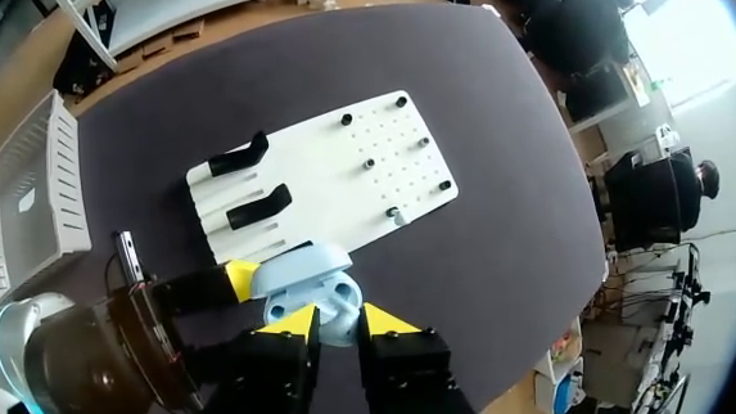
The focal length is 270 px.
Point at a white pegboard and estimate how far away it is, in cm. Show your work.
Location: (342, 199)
Edge pixels: (297, 125), (346, 249)
Size in the image = sqrt((346 - 297)**2 + (249 - 125)**2) = 133 px
Actual size ~ 15.3 cm
Depth = focal length * actual size / size in the image = 270 * 15.3 / 133 = 31.1 cm
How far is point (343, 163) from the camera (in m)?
0.307
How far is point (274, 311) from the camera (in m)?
0.121
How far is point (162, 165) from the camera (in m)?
0.273
